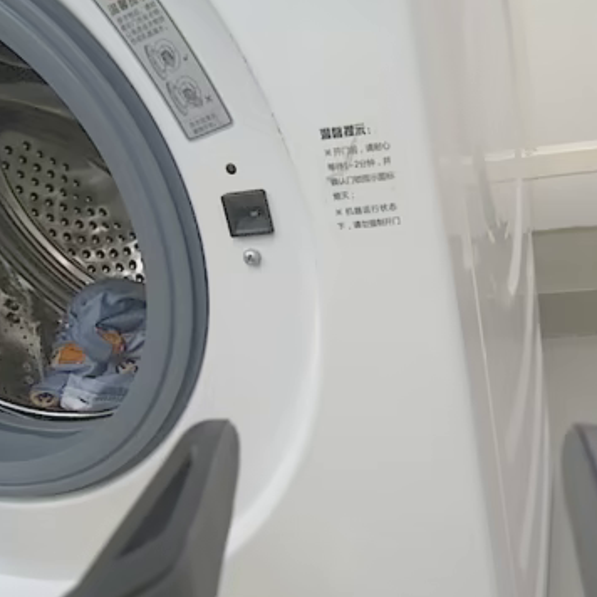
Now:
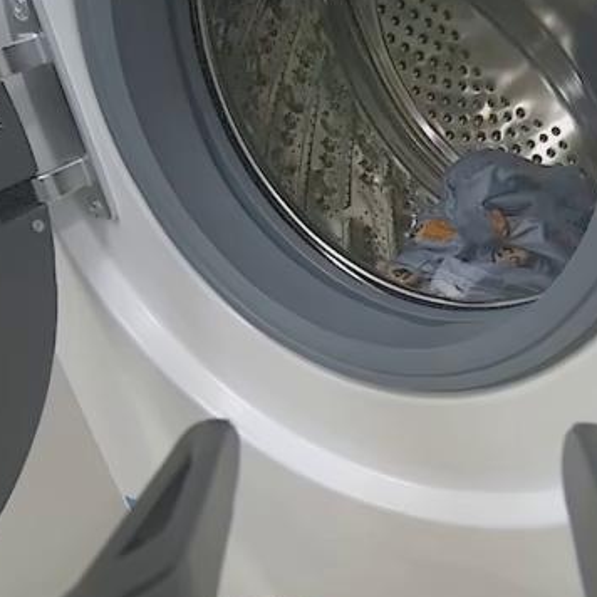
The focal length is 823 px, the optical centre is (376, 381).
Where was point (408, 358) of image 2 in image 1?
[36, 467]
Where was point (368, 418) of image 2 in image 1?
[15, 530]
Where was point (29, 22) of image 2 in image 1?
out of view
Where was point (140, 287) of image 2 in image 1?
out of view
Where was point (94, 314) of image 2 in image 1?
out of view
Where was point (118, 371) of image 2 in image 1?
out of view
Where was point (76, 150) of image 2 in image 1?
out of view
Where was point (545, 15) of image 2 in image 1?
hidden
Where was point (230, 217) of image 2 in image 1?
out of view
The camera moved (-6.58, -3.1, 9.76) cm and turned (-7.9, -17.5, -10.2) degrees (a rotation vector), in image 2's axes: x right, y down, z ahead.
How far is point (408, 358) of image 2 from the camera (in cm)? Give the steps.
Match in image 1: (36, 467)
Lens distortion: small
Corrected for the turn = (36, 467) rotated by (7.9, 17.5, 10.2) degrees = (305, 315)
Shift in x = 305 - 408 = -103 px
Pixels from centre = 305 - 376 = -71 px
Depth = (focal length * move right - pixels from centre * move ahead) / shift = (823 * (-6.58) - (-71) * 9.76) / (-103) = (-5415.34 - (-692.96)) / (-103) = -4722.38 / (-103) = 45.8 cm
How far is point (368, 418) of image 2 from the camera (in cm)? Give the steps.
Match in image 1: (15, 530)
Lens distortion: small
Corrected for the turn = (15, 530) rotated by (7.9, 17.5, 10.2) degrees = (279, 369)
Shift in x = 279 - 368 = -89 px
Pixels from centre = 279 - 376 = -97 px
Depth = (focal length * move right - pixels from centre * move ahead) / shift = (823 * (-6.58) - (-97) * 9.76) / (-89) = (-5415.34 - (-946.72)) / (-89) = -4468.62 / (-89) = 50.2 cm
